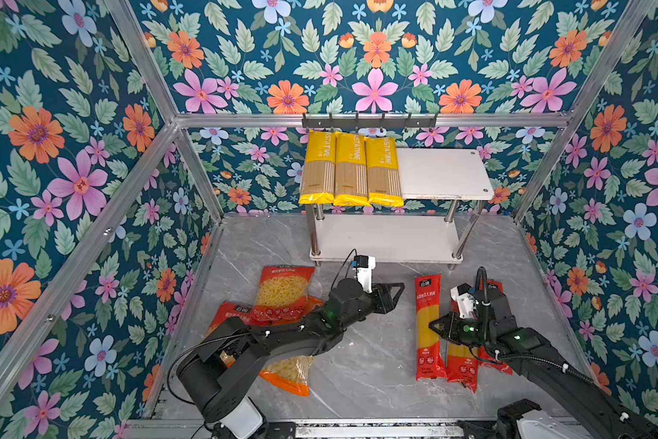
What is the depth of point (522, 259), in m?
1.098
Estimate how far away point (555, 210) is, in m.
1.052
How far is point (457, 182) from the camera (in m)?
0.829
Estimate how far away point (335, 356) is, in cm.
89.1
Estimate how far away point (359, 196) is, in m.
0.770
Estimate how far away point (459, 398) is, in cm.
82.0
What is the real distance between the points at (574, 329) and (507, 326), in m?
0.507
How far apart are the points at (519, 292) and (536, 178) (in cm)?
41.1
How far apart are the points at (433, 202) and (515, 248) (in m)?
0.335
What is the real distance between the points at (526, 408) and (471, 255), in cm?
53.8
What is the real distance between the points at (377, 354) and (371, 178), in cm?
48.9
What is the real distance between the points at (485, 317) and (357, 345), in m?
0.394
